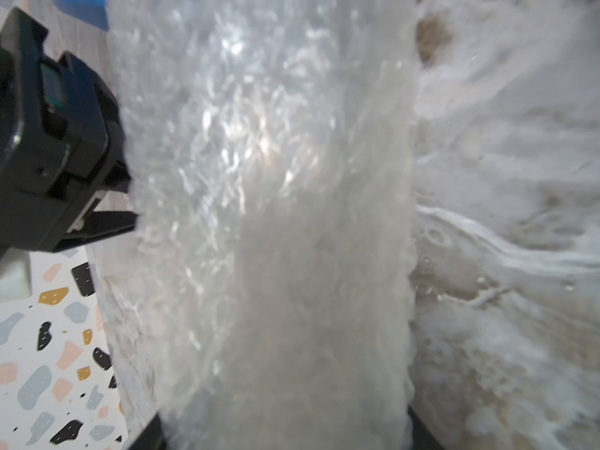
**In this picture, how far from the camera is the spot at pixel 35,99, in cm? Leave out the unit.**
7.8

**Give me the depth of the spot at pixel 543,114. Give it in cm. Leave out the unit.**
7.5

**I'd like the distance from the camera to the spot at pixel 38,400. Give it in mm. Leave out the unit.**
361

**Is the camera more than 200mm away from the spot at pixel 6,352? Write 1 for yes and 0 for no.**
1

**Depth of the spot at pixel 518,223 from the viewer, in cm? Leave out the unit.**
8.2

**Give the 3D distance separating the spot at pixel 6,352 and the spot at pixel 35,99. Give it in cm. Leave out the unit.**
50.3

